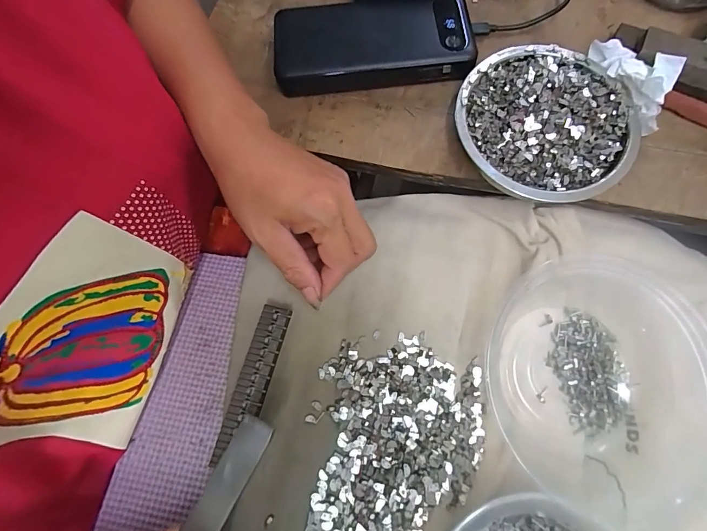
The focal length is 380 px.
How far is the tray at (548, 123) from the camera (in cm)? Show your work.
Opposite edges: (454, 123), (640, 123)
Real size ≈ 13.4 cm
Apparent size = 640 − 454 = 186 px
Depth = focal length × real size / apparent size = 380 × 13.4 / 186 = 27.4 cm
